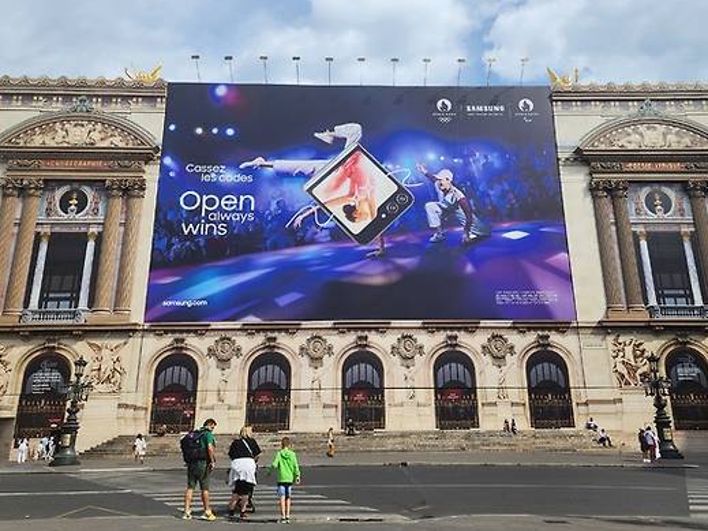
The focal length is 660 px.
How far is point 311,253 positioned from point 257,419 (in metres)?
10.1

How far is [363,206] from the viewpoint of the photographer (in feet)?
134

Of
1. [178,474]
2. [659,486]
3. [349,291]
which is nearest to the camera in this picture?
[659,486]

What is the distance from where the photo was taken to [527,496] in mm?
15630

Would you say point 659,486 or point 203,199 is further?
point 203,199

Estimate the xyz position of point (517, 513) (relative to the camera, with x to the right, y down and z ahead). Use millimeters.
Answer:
(3071, 4650, 12396)

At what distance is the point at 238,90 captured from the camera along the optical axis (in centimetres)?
4367

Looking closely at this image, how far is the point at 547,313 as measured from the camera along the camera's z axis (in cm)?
3874

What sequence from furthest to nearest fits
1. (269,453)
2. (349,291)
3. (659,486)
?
(349,291), (269,453), (659,486)

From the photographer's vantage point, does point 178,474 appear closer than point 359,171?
Yes

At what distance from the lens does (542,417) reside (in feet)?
123

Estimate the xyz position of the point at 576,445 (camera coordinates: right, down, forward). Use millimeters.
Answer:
(11378, 9203, 33664)

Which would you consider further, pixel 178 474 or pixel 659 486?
pixel 178 474

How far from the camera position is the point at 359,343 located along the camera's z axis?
38.4 metres

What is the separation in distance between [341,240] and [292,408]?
33.7ft

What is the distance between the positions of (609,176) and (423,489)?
30294mm

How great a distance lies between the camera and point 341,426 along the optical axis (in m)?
37.4

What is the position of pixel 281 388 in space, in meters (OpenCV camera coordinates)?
(-4.14, 7.04, 38.21)

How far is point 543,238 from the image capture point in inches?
1585

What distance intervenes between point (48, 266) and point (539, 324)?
1164 inches

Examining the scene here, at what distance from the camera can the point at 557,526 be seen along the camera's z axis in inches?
398

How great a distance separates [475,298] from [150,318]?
18.9 meters

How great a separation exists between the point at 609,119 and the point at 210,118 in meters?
26.2
